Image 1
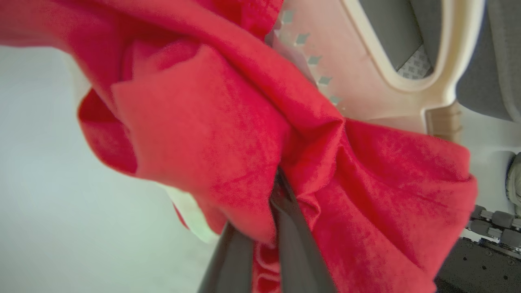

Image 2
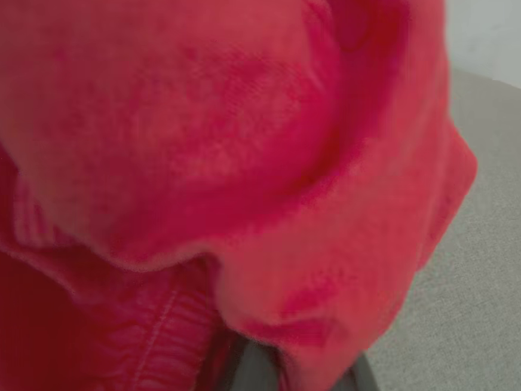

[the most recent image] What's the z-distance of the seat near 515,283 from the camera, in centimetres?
That's 18.8 cm.
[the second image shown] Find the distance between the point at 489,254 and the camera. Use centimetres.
Approximately 19.4 cm.
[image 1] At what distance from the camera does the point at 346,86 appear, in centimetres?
Approximately 10.2 cm.
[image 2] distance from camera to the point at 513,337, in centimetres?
Roughly 16.6 cm.
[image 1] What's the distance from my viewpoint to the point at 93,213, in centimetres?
Its depth is about 21.6 cm.
